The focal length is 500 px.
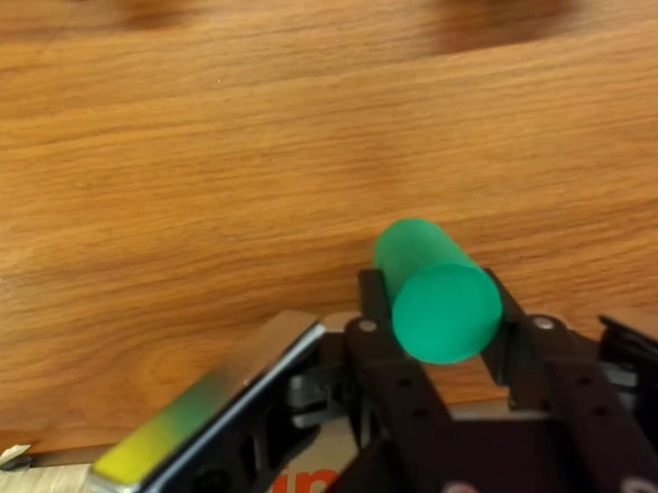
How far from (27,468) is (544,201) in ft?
0.934

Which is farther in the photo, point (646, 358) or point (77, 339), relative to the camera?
point (77, 339)

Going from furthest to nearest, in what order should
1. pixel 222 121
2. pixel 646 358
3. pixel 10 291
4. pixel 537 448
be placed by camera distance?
pixel 10 291 → pixel 222 121 → pixel 646 358 → pixel 537 448

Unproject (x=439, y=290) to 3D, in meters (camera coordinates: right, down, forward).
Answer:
(0.031, 0.013, 0.142)

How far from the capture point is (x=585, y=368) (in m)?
0.099

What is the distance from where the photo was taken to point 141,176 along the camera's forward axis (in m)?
0.225

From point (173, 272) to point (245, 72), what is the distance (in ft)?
0.313

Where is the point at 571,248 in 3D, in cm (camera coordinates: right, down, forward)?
(11.0, 0.1, 22.3)

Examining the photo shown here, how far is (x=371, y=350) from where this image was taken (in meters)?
0.112

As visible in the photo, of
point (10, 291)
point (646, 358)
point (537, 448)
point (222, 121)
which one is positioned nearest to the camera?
point (537, 448)

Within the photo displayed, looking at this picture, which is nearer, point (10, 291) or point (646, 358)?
point (646, 358)

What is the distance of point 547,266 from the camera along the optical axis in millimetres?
226

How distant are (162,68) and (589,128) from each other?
0.183m

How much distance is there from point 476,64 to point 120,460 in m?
0.192

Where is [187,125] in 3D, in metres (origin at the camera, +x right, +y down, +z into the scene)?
(-0.061, -0.052, 0.219)

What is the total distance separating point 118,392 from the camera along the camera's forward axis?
0.822 ft

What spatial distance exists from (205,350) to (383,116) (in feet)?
0.448

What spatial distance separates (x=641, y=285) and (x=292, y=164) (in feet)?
0.553

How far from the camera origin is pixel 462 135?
0.704 feet

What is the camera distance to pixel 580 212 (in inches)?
8.65

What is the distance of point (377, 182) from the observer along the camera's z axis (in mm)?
221

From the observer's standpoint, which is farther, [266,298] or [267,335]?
[266,298]

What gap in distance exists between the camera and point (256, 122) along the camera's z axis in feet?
0.714
